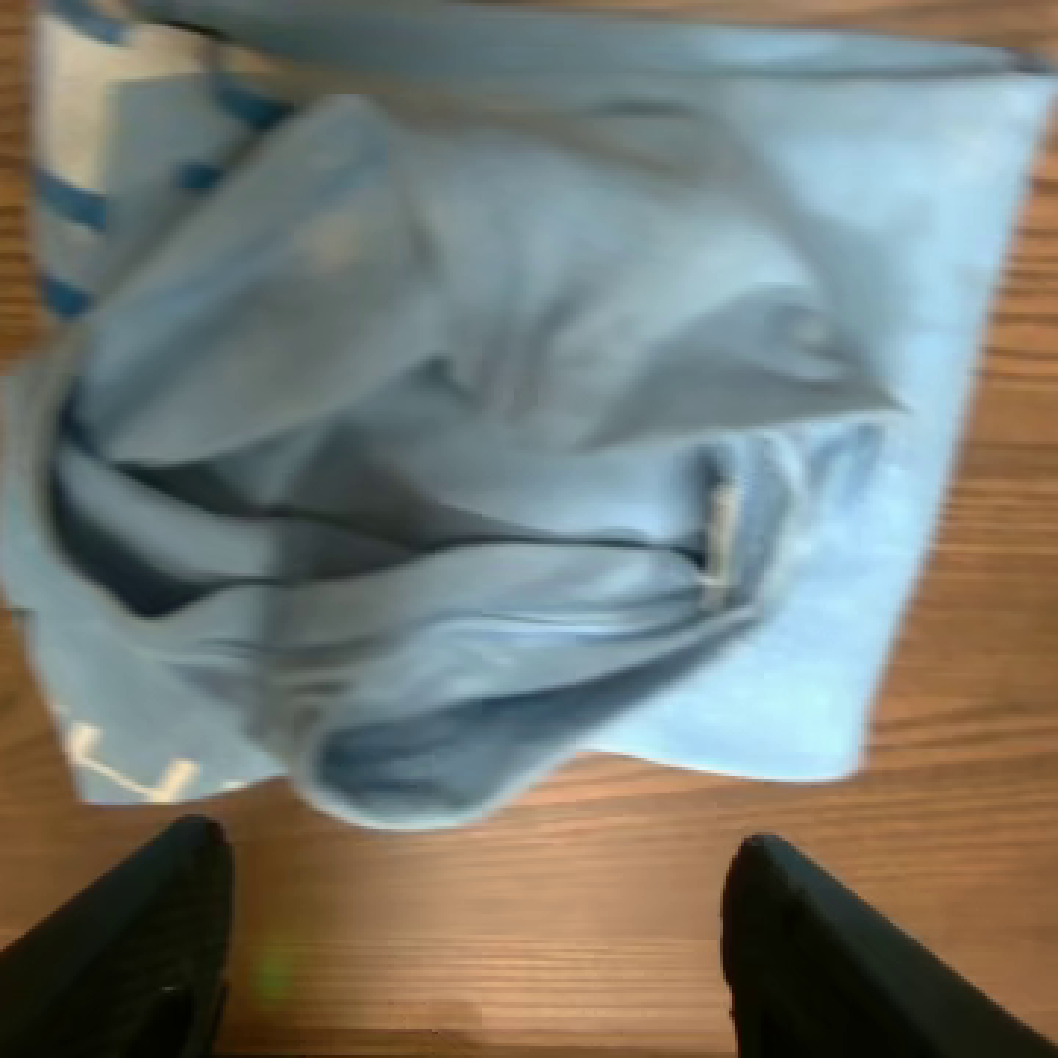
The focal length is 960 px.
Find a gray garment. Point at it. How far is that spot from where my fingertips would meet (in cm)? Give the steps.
Where the fingertips would meet: at (476, 869), depth ≈ 9.5 cm
Gray garment: at (477, 430), depth ≈ 21.6 cm
Forward = object depth − fingertip depth = 21.6 − 9.5 = 12.1 cm
Right of the fingertips ≈ -0.1 cm
Down from the fingertips ≈ -5.7 cm
Straight-line distance = √(forward² + right² + down²) = √(12.1² + (-0.1)² + (-5.7)²) = 13.4 cm
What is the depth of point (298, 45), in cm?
20.6
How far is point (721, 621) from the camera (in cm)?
22.7
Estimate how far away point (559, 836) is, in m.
0.34
